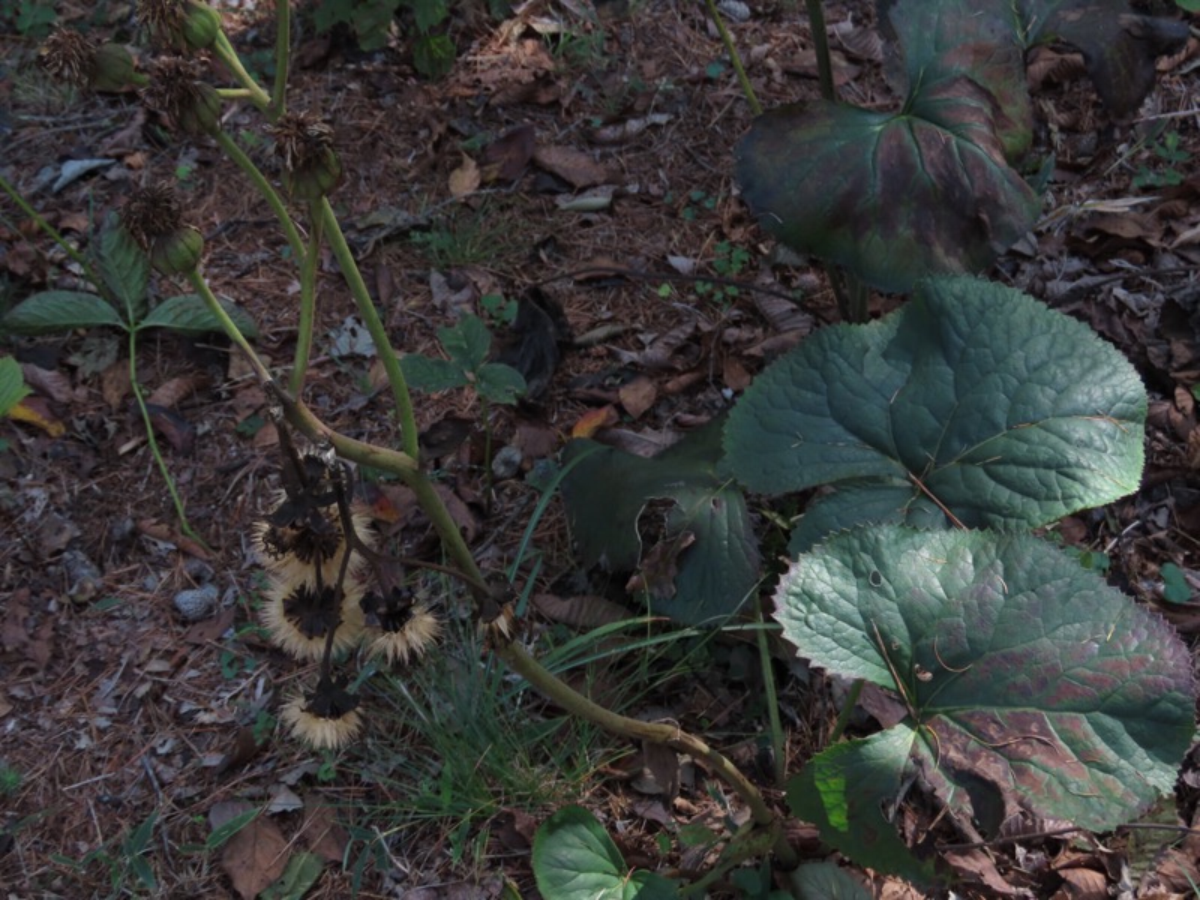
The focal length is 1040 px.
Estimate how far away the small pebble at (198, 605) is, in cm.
233.8
